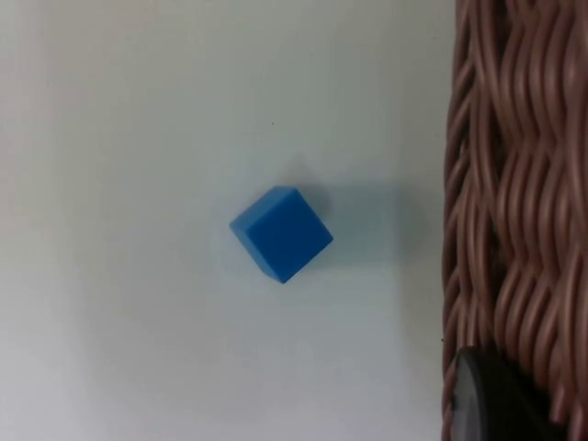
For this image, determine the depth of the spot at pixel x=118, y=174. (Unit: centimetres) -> 24.2 cm from the camera.
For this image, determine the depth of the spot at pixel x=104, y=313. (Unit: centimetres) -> 24.4 cm from the camera.
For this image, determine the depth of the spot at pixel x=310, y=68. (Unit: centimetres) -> 26.8 cm from the camera.
